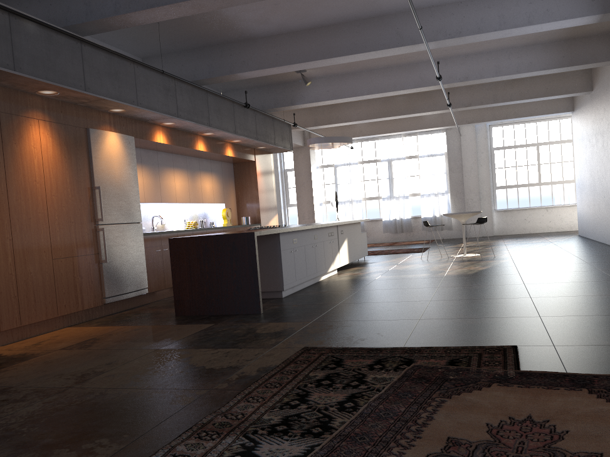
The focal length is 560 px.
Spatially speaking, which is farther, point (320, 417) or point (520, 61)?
point (520, 61)

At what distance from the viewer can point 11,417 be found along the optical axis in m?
3.41

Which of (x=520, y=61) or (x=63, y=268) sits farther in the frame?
(x=520, y=61)

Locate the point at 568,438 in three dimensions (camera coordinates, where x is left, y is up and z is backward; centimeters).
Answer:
(-114, -91, -234)

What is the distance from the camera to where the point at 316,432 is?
2.68m

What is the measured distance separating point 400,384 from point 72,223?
5020 millimetres

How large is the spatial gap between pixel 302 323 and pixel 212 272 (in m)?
1.53

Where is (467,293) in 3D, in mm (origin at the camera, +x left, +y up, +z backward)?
(-1981, -799, -6687)

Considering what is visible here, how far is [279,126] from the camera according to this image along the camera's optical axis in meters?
12.6

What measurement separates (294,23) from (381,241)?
40.7 feet

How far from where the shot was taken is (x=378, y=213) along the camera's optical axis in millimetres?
19974

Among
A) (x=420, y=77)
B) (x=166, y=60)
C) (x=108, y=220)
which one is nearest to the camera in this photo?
(x=108, y=220)

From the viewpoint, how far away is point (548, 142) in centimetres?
1826

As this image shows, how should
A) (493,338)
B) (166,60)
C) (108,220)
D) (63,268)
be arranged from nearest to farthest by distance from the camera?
1. (493,338)
2. (63,268)
3. (108,220)
4. (166,60)

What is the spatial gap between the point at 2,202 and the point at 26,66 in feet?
4.66

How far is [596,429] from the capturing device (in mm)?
2390

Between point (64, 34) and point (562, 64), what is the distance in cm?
837

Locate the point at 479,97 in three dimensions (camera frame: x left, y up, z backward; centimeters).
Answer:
(-421, 316, -1333)

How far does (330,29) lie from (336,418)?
6902 mm

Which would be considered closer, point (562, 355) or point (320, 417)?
point (320, 417)

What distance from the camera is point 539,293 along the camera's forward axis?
6.29m

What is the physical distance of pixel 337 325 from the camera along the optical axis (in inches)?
213

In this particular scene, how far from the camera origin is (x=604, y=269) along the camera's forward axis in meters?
7.88
